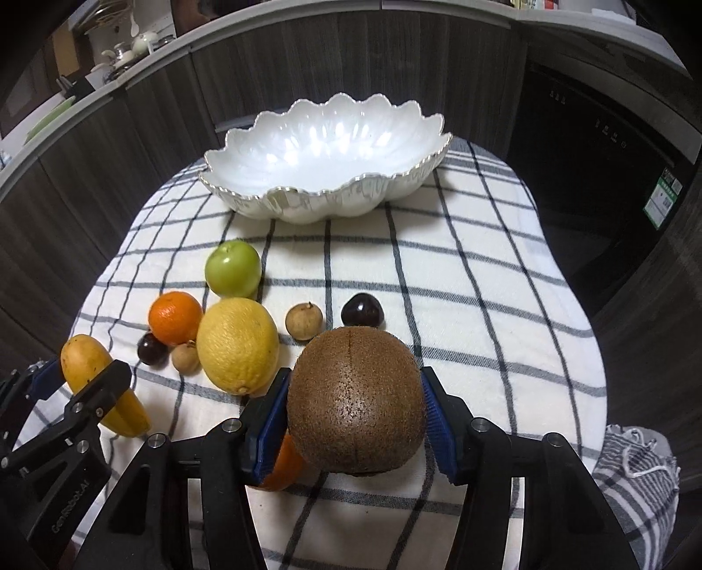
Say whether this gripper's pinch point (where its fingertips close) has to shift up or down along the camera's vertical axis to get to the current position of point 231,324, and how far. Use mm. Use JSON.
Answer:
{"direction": "up", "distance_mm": 24}

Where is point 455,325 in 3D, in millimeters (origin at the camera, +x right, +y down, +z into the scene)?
(74, 17, 189)

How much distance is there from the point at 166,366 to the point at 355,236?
20.7cm

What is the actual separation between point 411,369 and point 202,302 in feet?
0.665

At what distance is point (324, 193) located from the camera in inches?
7.52

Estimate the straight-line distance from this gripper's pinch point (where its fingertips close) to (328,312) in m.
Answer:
0.083

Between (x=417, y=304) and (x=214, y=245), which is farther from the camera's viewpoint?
(x=214, y=245)

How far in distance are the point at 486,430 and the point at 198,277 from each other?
0.872ft

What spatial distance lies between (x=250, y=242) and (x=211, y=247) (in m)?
0.049

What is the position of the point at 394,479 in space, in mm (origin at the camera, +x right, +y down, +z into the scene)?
(23, 105, 134)

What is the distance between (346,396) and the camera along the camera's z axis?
0.272 feet

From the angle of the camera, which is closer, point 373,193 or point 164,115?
point 373,193

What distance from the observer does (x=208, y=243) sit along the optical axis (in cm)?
26.5

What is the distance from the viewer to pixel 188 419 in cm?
15.8

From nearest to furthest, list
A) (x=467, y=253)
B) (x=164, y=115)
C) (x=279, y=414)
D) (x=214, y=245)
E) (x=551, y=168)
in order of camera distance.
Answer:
(x=279, y=414) → (x=467, y=253) → (x=214, y=245) → (x=551, y=168) → (x=164, y=115)

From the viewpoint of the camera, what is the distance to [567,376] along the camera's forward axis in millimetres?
154

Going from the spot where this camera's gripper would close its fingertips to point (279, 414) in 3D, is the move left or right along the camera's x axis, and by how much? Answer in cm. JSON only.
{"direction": "left", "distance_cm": 2.8}

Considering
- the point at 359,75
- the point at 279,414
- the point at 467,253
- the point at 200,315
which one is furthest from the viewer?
the point at 359,75

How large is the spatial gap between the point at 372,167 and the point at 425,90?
55.5cm

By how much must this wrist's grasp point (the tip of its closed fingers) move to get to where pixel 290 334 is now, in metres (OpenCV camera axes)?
(-0.046, -0.014, 0.056)

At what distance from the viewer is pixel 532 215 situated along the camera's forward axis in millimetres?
254

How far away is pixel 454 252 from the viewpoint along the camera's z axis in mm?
229

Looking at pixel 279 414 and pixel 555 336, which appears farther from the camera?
pixel 555 336

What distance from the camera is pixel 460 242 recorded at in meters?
0.236

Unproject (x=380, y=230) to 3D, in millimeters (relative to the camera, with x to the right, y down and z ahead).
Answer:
(24, -68, 251)

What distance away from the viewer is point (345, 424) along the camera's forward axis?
78 millimetres
